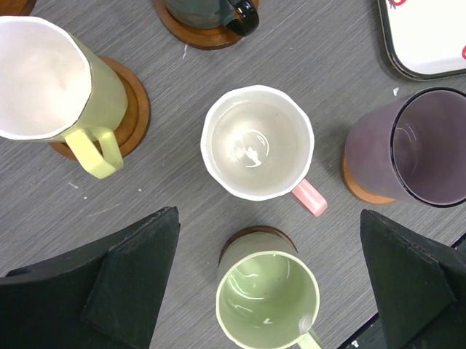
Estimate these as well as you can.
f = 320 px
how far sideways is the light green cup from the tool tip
3 mm to the left
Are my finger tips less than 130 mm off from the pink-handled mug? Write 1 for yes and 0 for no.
0
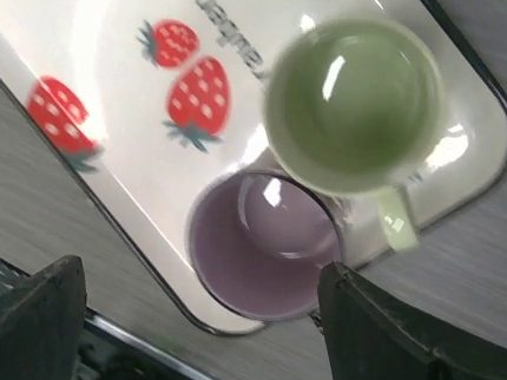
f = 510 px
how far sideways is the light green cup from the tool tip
94 mm to the right
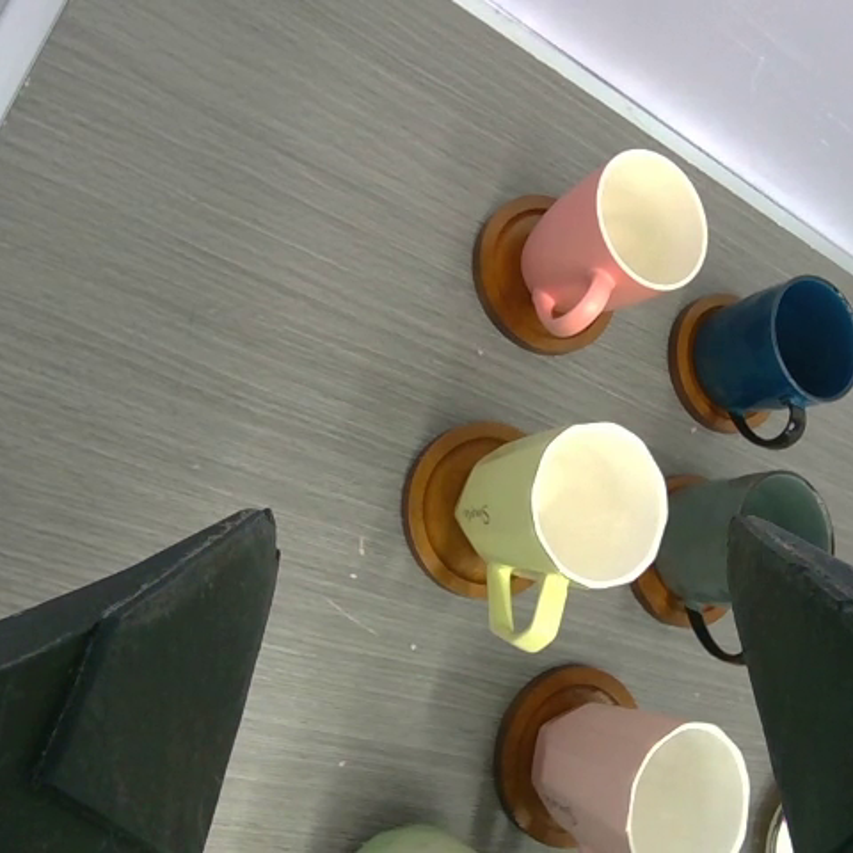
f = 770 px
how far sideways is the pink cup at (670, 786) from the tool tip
95 mm to the right
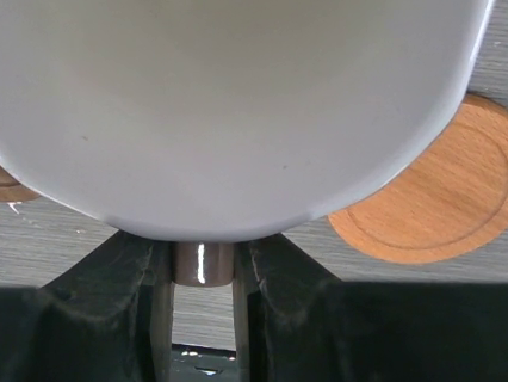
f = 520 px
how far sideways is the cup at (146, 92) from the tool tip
12 mm to the left
